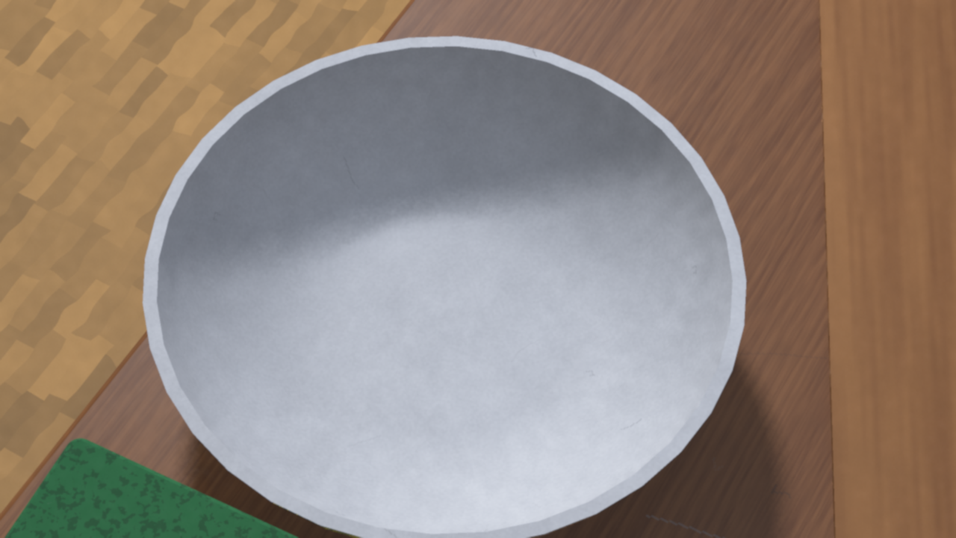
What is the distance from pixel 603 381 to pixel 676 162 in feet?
0.173

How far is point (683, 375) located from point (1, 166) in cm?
106.6

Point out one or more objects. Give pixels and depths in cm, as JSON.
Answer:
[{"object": "bowl", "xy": [444, 291], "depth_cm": 43.4}]

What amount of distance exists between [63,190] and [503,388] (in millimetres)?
1012

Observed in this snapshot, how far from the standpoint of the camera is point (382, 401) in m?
0.418

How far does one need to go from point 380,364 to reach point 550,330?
0.132 feet

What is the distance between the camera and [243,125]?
0.426 metres

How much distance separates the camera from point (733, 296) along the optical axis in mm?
402

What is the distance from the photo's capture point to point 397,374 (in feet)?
1.383

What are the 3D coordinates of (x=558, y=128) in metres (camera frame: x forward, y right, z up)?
(0.442, 0.019, 0.034)

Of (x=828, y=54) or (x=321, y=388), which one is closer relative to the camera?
(x=321, y=388)

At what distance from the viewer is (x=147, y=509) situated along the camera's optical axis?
370mm

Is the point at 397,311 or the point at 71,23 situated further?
the point at 71,23

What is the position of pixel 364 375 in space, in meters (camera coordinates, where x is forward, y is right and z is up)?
(0.421, -0.026, -0.024)

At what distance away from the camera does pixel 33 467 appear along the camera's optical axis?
1.256m

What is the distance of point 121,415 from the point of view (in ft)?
1.376

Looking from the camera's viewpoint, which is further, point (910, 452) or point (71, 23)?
point (71, 23)

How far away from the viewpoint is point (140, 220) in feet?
4.478
